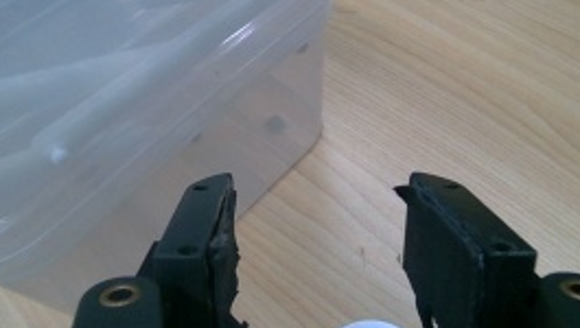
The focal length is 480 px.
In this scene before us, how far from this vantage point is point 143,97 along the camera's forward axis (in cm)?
14.8

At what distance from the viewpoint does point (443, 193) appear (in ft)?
0.302

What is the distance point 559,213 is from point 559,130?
2.07 inches

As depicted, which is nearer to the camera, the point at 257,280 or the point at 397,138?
the point at 257,280

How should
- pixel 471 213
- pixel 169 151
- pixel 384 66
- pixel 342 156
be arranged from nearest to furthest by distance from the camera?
pixel 471 213, pixel 169 151, pixel 342 156, pixel 384 66

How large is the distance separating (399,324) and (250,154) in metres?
0.105

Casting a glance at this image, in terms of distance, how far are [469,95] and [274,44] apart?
0.155 meters

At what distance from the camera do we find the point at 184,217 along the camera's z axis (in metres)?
0.086

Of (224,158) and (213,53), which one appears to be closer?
(213,53)

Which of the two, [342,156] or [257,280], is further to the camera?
[342,156]

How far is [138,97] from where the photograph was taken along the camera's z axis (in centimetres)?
14.7

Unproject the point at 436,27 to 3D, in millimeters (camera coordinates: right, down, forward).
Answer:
(96, -89, 315)

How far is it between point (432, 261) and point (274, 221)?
16.6cm

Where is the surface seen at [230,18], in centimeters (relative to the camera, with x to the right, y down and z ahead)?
(-2.0, -4.9, 16.0)

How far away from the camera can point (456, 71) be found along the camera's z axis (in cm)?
29.4

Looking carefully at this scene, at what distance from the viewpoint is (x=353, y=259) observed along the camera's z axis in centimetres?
23.5

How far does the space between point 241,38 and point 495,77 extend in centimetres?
18.7

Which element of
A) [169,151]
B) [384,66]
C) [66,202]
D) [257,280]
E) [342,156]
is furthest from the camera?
[384,66]

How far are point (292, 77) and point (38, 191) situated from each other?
0.367ft

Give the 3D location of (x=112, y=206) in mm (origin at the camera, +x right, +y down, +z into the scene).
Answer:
(-58, 14, 155)

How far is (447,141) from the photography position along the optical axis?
26.8 centimetres

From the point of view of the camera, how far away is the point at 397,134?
0.273m

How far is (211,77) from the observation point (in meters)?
0.163
